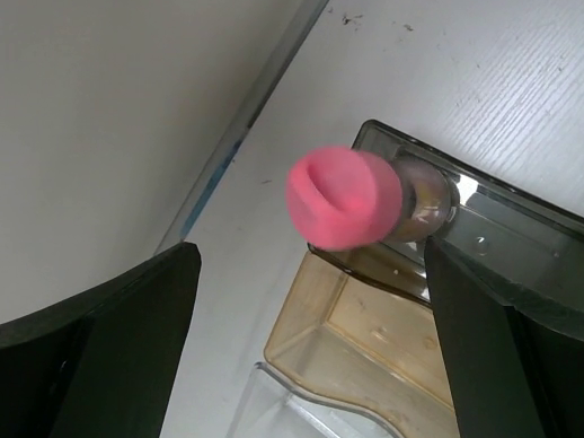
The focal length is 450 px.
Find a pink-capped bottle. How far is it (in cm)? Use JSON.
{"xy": [351, 199], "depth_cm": 16.4}
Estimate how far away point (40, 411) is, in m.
0.068
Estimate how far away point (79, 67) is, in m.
0.233
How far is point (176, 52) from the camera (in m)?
0.279
